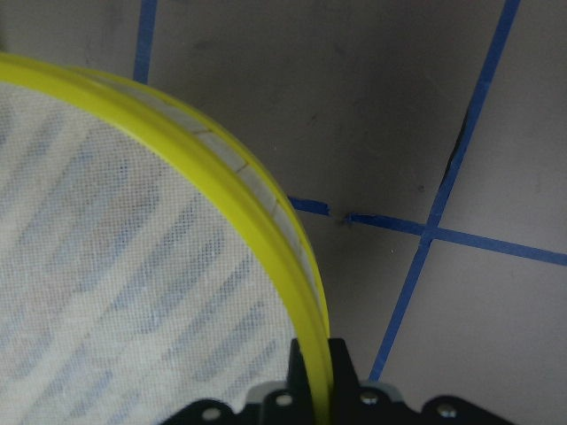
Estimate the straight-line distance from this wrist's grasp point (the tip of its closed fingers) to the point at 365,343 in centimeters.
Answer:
21.4

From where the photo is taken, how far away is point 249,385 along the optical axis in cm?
15.4

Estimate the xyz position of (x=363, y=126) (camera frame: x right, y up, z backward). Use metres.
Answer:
(0.054, 0.061, -0.297)

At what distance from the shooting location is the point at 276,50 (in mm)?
278

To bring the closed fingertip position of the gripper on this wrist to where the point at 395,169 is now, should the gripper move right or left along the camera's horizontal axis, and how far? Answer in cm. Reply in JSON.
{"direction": "right", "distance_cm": 6.9}

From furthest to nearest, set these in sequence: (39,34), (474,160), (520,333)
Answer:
(520,333)
(474,160)
(39,34)

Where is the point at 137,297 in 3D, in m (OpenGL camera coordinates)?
(-0.054, -0.031, -0.147)

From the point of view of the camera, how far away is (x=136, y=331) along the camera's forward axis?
0.492 feet

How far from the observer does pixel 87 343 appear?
152 mm

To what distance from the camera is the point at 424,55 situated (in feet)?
0.93

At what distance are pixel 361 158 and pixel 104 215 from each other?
0.21 meters

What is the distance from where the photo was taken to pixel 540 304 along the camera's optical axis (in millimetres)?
351

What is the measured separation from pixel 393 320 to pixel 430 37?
224mm

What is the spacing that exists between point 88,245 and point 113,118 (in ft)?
0.20

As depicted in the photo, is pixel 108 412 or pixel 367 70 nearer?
pixel 108 412

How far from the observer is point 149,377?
154mm

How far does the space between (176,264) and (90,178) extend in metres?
0.04

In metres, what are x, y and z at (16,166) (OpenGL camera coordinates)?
(-0.091, 0.014, -0.136)

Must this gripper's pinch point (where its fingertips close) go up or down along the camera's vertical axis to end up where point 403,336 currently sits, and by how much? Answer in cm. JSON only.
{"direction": "down", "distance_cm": 5.1}

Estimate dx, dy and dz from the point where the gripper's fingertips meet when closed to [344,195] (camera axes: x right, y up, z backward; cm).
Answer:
(3.2, 7.1, -15.4)

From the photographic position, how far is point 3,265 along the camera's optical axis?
0.476 ft

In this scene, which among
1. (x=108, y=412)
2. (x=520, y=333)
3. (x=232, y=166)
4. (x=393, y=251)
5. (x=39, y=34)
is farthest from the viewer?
(x=520, y=333)

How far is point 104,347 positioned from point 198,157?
9.3cm

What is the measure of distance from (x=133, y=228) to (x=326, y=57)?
196mm

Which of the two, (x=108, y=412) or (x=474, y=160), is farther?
(x=474, y=160)

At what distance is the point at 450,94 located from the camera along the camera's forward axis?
291 mm

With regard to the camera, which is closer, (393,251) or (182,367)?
(182,367)
